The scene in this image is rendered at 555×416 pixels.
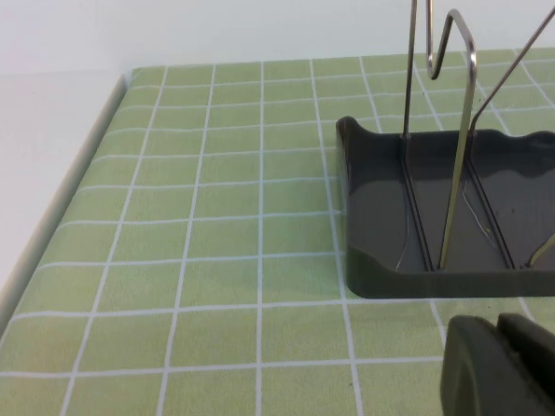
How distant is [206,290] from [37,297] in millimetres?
96

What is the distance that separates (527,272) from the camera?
12.21 inches

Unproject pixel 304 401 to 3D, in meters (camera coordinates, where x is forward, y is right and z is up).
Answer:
(0.267, 0.013, -0.091)

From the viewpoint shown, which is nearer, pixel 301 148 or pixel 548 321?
pixel 548 321

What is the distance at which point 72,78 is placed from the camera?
542 mm

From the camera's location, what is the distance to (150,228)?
1.201ft

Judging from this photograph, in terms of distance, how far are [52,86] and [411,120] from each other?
32.8 centimetres

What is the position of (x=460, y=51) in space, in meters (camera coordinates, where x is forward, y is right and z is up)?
(0.563, 0.178, 0.153)

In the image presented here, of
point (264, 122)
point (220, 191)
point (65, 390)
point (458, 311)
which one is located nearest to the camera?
point (65, 390)

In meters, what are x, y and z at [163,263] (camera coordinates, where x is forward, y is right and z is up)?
(0.341, -0.069, -0.034)

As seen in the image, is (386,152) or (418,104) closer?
(386,152)

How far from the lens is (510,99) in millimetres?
487

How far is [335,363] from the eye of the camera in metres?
0.28

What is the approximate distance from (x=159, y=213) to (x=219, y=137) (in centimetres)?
10.0

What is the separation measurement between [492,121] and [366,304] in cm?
22.8

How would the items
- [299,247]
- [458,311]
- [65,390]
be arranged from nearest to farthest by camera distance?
[65,390] < [458,311] < [299,247]

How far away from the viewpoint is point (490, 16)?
0.54 meters

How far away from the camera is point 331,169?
41.4 centimetres

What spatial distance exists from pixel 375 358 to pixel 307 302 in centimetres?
5.0

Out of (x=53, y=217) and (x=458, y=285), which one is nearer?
(x=458, y=285)

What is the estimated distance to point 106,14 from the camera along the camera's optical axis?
0.52 m

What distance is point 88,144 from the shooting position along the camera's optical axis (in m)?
0.45

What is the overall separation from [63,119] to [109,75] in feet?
0.29
